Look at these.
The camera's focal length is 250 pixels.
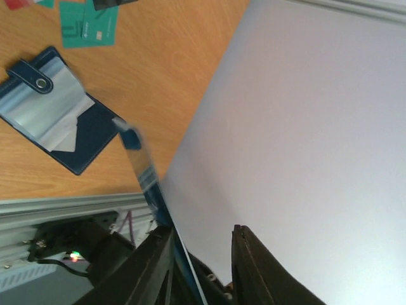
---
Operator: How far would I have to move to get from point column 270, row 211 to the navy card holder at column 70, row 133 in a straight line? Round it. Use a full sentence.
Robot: Going straight from point column 270, row 211 to the navy card holder at column 70, row 133 covers 0.53 m.
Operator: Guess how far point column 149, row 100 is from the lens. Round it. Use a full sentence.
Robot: From the viewpoint of this photo, point column 149, row 100 is 0.52 m away.
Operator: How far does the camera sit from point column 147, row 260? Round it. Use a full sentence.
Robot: Point column 147, row 260 is at a depth of 0.07 m.
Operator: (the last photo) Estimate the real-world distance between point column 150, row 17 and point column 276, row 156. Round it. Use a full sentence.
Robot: As the crow flies, point column 150, row 17 to point column 276, row 156 is 0.46 m.
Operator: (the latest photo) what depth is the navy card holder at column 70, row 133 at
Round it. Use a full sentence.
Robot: The depth of the navy card holder at column 70, row 133 is 0.34 m.
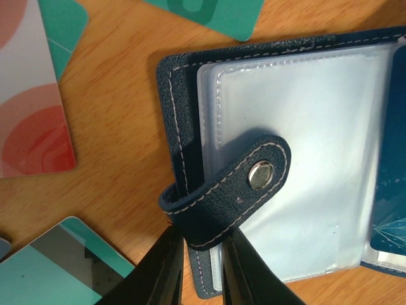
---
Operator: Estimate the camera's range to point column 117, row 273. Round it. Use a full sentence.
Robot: Point column 117, row 273 is at a depth of 0.10 m.
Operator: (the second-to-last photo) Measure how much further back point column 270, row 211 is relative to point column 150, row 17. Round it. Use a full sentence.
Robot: The distance from the camera to point column 270, row 211 minus the distance to point column 150, row 17 comes out to 0.25 m.
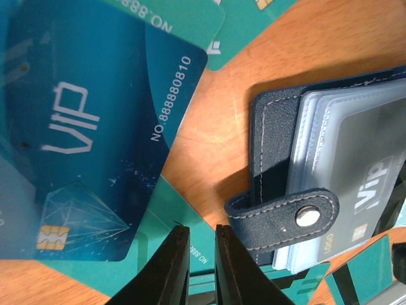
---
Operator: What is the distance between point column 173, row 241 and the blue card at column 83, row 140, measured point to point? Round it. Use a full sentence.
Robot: Between point column 173, row 241 and the blue card at column 83, row 140, the distance is 0.04 m.
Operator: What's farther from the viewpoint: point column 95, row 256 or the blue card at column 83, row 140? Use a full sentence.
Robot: Between point column 95, row 256 and the blue card at column 83, row 140, the one lying at greater depth is point column 95, row 256.
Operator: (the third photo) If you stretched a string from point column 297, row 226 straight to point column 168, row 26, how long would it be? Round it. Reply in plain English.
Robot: Straight-line distance, point column 297, row 226 to point column 168, row 26: 0.08 m.
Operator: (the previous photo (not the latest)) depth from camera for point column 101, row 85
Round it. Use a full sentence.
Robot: Relative to the camera, point column 101, row 85 sits at a depth of 0.07 m.
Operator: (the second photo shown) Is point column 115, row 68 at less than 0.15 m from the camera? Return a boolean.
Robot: true
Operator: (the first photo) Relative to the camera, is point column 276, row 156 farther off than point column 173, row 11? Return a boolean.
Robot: true
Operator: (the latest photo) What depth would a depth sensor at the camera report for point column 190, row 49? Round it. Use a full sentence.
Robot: Measured from the camera, point column 190, row 49 is 0.07 m away.
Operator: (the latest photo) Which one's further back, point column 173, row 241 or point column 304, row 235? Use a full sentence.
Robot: Between point column 173, row 241 and point column 304, row 235, the one lying at greater depth is point column 304, row 235.
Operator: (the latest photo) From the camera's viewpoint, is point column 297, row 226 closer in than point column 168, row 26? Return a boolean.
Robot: false
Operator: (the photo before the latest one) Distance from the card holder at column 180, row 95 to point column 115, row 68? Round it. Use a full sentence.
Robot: The 3D distance between point column 115, row 68 and the card holder at column 180, row 95 comes to 0.02 m.
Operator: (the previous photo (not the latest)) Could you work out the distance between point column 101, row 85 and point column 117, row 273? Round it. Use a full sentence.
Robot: distance from point column 101, row 85 to point column 117, row 273 is roughly 0.07 m
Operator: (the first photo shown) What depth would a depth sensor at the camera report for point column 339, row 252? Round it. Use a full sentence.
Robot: The z-distance from the camera to point column 339, row 252 is 0.61 m.
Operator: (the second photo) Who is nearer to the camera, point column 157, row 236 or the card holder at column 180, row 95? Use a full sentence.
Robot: The nearer to the camera, of point column 157, row 236 and the card holder at column 180, row 95, is the card holder at column 180, row 95.
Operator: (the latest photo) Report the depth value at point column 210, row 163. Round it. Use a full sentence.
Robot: The camera sees point column 210, row 163 at a depth of 0.09 m.
